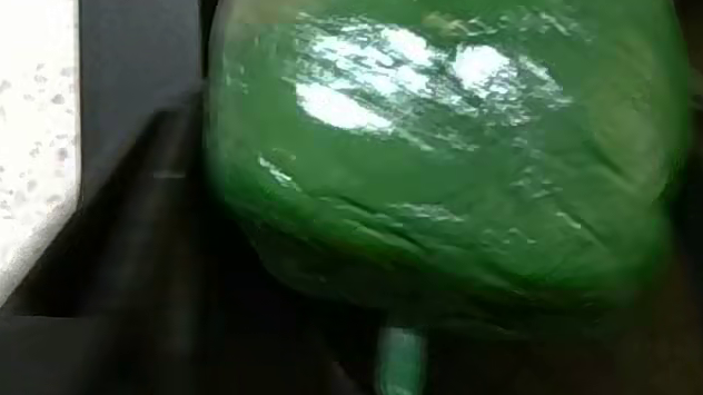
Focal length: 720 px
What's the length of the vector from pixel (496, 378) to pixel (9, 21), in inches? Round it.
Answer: 5
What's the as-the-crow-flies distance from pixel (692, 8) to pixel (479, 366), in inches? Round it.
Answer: 4
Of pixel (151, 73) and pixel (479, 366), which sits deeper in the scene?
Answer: pixel (479, 366)
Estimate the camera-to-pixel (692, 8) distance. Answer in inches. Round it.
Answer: 6
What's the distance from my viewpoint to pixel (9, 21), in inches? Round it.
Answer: 7
